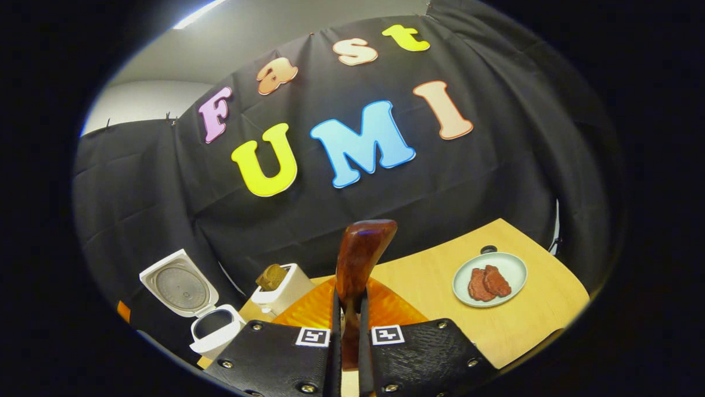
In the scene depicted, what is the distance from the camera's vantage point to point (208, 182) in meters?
0.817

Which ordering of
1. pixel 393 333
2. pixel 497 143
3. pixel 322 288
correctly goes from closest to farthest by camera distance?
1. pixel 393 333
2. pixel 322 288
3. pixel 497 143

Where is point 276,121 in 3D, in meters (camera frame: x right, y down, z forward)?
(-0.343, -0.392, 0.732)

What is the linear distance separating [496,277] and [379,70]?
0.931m

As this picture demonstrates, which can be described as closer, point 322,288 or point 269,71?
point 322,288

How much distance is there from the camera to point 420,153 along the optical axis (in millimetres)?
682

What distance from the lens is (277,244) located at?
864mm

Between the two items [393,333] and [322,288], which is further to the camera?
[322,288]

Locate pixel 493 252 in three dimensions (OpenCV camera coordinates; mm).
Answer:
(394, 171, 394)

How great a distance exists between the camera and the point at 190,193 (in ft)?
2.783

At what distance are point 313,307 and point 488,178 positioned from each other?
32.91 inches

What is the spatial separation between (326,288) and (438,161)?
706 mm

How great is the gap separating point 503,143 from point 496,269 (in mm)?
597

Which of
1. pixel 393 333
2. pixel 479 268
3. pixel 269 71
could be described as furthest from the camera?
pixel 269 71

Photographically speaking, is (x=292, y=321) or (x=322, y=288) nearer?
(x=292, y=321)

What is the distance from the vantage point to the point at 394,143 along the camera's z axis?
2.278ft

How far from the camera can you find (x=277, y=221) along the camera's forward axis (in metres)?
0.833

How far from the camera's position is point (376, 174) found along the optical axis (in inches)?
28.72

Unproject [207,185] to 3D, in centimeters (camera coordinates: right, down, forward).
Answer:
(-81.9, -8.1, 82.3)

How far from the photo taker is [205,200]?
84.6 centimetres

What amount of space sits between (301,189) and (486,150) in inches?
32.59

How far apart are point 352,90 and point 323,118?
0.190 metres

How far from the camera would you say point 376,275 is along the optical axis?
2.011ft
